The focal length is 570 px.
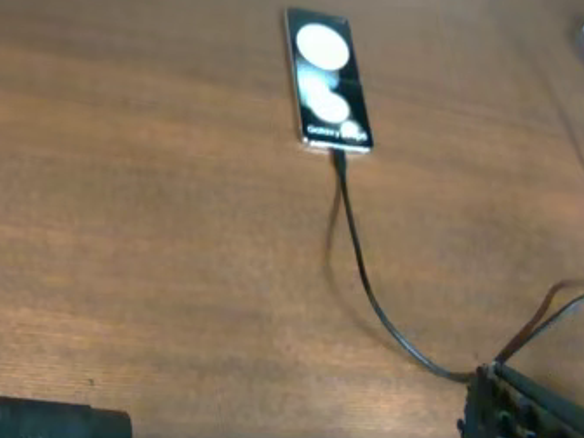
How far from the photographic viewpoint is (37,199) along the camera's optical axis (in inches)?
15.13

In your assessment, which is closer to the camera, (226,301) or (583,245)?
(226,301)

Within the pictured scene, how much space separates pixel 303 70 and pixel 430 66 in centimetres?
16.2

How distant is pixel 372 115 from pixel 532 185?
0.591 feet

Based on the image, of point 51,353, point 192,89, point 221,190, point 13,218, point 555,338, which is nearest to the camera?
point 51,353

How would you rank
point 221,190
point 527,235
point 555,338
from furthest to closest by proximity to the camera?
point 527,235 → point 555,338 → point 221,190

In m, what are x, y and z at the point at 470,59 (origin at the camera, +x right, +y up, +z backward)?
(0.198, 0.180, -0.658)

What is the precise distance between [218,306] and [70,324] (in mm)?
104

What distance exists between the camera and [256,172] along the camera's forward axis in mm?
471

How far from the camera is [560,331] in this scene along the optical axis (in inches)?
20.77

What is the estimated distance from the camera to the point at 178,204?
0.429m

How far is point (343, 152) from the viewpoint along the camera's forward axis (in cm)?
51.7

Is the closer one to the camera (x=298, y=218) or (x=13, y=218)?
(x=13, y=218)

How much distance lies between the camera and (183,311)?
394 mm

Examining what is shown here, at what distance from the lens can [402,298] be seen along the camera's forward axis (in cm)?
47.6

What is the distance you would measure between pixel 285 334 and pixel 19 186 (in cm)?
22.0

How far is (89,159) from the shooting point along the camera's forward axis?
0.414 m

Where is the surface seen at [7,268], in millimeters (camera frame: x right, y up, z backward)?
(-189, -34, -356)

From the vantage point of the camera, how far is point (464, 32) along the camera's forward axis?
676mm

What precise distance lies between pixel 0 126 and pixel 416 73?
0.415 meters

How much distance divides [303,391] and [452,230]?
21.5 centimetres

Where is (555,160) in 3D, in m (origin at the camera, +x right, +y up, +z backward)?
(0.273, 0.062, -0.631)
